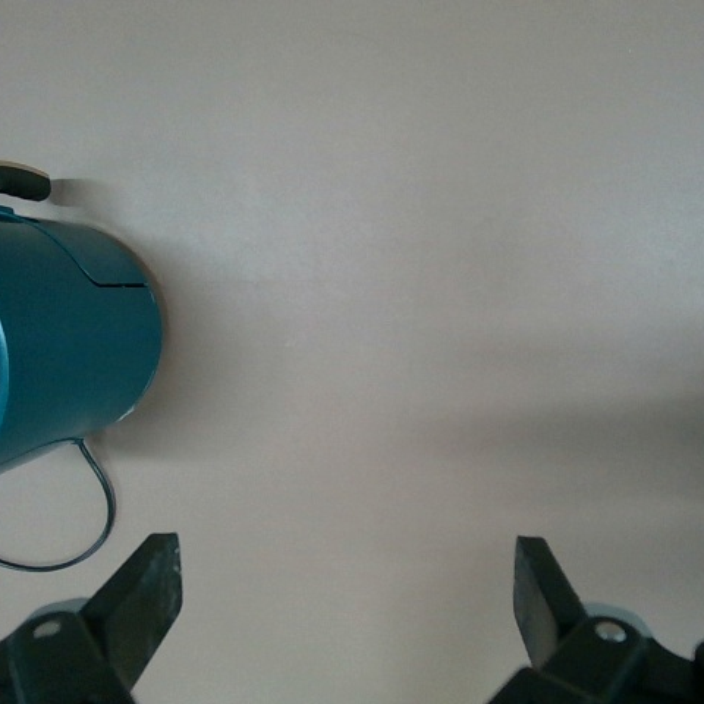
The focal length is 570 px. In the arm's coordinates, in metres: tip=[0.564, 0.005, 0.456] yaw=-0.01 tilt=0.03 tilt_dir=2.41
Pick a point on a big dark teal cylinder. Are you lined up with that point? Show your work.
Big dark teal cylinder: at (27, 352)
Going straight down, the gripper lands at: (382, 385)
Gap right in the picture ≈ -0.244 m
Gap up in the picture ≈ 0.056 m
Picture right, in the arm's axes = (cos(yaw), sin(yaw)) = (cos(-0.01), sin(-0.01)) = (1.000, -0.010)
Picture up, in the arm's axes = (-sin(yaw), cos(yaw)) = (0.010, 1.000)
Move = gap right × picture right + gap up × picture up = -0.244 × (1.000, -0.010) + 0.056 × (0.010, 1.000) = (-0.243, 0.058) m
Goal = tip + move = (0.564, 0.005) + (-0.243, 0.058) = (0.321, 0.063) m
Length of the move = √((-0.243)² + 0.058²) = 0.250 m
Lined up (within 0.02 m)? 0.250 ≥ 0.02, so no
